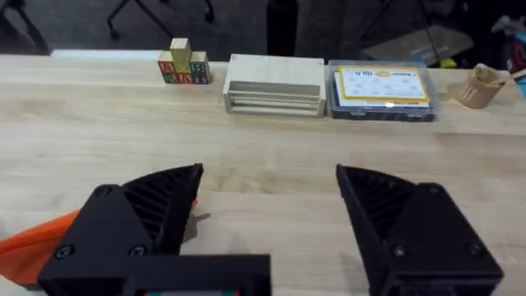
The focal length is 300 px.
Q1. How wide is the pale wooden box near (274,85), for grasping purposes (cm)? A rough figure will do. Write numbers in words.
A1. Twelve centimetres.

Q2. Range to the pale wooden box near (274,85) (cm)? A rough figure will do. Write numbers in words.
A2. Fifty-six centimetres.

